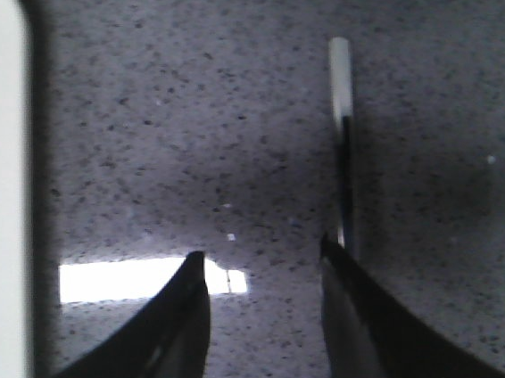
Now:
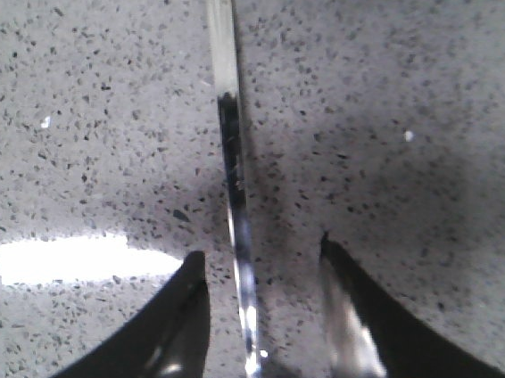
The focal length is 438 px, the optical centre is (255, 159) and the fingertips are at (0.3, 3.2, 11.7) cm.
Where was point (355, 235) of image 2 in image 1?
[441, 243]
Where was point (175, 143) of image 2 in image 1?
[293, 163]
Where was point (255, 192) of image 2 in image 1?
[358, 204]
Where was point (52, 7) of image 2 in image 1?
[203, 52]
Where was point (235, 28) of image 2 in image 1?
[351, 69]
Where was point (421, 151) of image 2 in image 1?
[501, 172]
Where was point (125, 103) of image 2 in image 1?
[256, 130]
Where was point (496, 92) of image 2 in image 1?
out of view
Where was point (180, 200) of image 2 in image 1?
[295, 210]
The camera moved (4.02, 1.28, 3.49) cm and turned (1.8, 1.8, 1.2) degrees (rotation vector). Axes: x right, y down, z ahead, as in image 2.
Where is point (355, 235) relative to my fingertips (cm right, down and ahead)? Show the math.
In image 1: (441, 243)
Lens distortion: small
Corrected for the turn = (441, 243) rotated by (-1.8, -1.8, -1.2) degrees = (428, 252)
Parallax in x = 428 - 355 = 73 px
Pixels from centre = 428 - 255 = 173 px
Depth = (focal length * move right - pixels from centre * move ahead) / parallax = (438 * 4.02 - 173 * 3.49) / 73 = (1760.76 - 603.77) / 73 = 1156.99 / 73 = 15.8 cm
Right of the camera = (x - centre x) * depth / focal length = (355 - 255) * 15.8 / 438 = 3.6 cm
Down from the camera = (y - centre y) * depth / focal length = (235 - 159) * 15.8 / 438 = 2.7 cm
From the fingertips = (right, down, depth) - fingertips = (3.6, 2.7, 15.8) - (0.3, 3.2, 11.7) = (3.3, -0.5, 4.1) cm
Is that point where the fingertips would close? no
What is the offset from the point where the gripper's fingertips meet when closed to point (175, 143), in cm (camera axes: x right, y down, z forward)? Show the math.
In image 1: (293, 163)
Lens distortion: small
Corrected for the turn = (293, 163) rotated by (-1.8, -1.8, -1.2) degrees = (279, 176)
Parallax in x = 279 - 175 = 104 px
Pixels from centre = 279 - 255 = 24 px
Depth = (focal length * move right - pixels from centre * move ahead) / parallax = (438 * 4.02 - 24 * 3.49) / 104 = (1760.76 - 83.76) / 104 = 1677 / 104 = 16.1 cm
Right of the camera = (x - centre x) * depth / focal length = (175 - 255) * 16.1 / 438 = -2.9 cm
Down from the camera = (y - centre y) * depth / focal length = (143 - 159) * 16.1 / 438 = -0.6 cm
From the fingertips = (right, down, depth) - fingertips = (-2.9, -0.6, 16.1) - (0.3, 3.2, 11.7) = (-3.2, -3.8, 4.4) cm
Is that point where the fingertips would close? no
